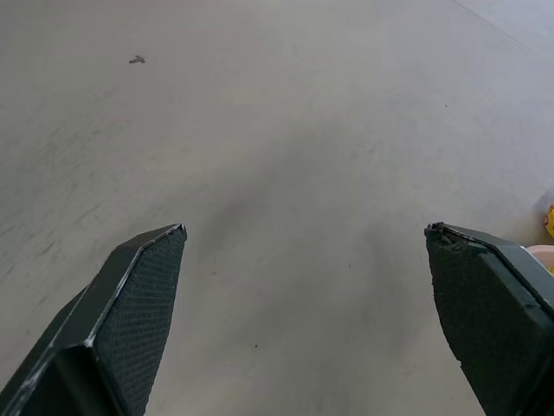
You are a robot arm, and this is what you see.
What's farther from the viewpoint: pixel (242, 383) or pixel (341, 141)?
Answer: In this photo, of pixel (242, 383) and pixel (341, 141), the more distant one is pixel (341, 141).
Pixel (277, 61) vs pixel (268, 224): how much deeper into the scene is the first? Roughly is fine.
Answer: The depth of pixel (277, 61) minus the depth of pixel (268, 224) comes out to 5 cm.
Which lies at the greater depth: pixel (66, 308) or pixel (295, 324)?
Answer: Of pixel (66, 308) and pixel (295, 324), the camera is farther from pixel (295, 324).
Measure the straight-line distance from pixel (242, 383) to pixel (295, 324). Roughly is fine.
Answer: The 3D distance between pixel (242, 383) and pixel (295, 324) comes to 3 cm.
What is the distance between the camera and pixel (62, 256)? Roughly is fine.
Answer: From the lens, pixel (62, 256) is about 13 cm away.
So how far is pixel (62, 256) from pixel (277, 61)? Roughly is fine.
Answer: Straight-line distance, pixel (62, 256) to pixel (277, 61): 15 cm.
